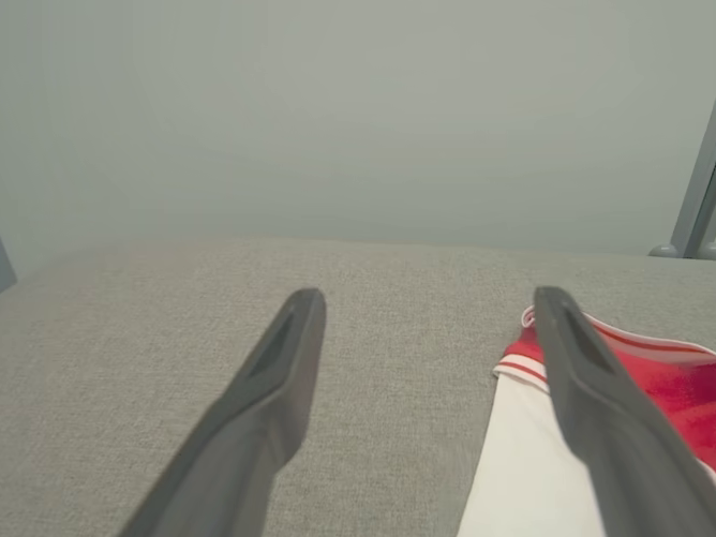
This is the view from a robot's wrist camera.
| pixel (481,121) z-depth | 65.5 centimeters |
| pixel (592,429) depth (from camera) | 7.4 centimeters |
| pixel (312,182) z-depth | 72.3 centimeters |
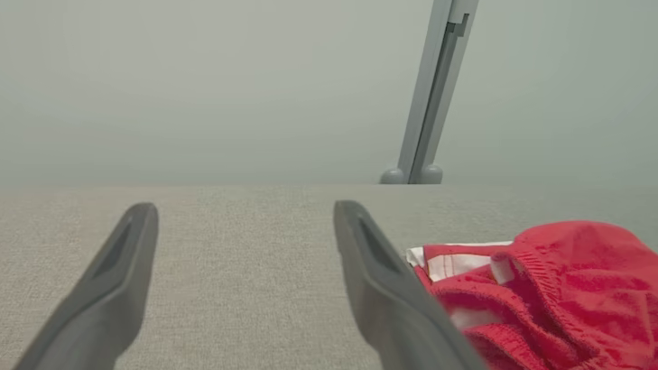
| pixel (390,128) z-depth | 79.2 centimeters |
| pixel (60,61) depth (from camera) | 59.6 centimeters |
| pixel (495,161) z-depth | 88.5 centimeters |
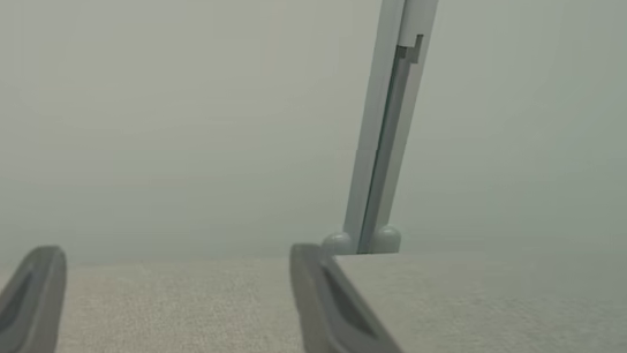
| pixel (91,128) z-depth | 64.3 centimeters |
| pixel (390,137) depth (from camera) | 80.1 centimeters |
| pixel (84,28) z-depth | 60.1 centimeters |
